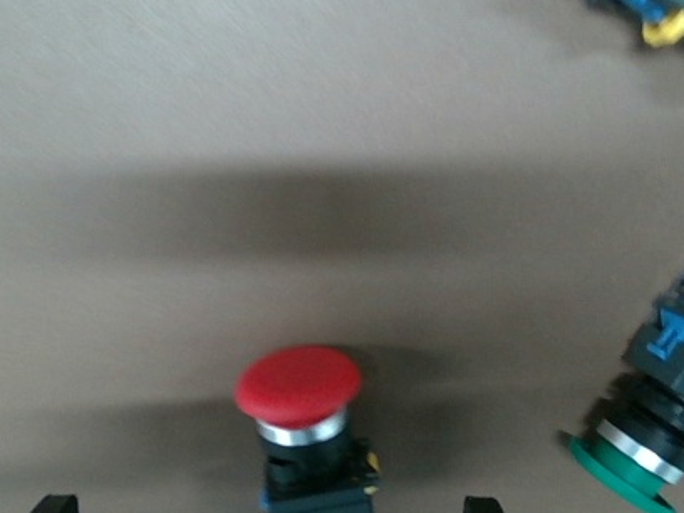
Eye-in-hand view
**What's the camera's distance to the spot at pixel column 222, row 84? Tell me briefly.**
Close to 19.4 centimetres.

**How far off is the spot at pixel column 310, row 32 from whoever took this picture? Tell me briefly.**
Close to 19.3 centimetres.

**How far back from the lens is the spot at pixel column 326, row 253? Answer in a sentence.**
It's 21.1 centimetres away.

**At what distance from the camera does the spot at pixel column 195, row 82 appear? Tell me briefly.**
Somewhere near 19.3 centimetres.

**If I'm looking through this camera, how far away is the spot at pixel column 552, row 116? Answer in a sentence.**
It's roughly 20.9 centimetres from the lens.

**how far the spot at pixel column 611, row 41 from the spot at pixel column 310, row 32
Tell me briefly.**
Estimated: 9.4 centimetres.

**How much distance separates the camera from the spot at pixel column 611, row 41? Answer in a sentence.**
That's 20.5 centimetres.

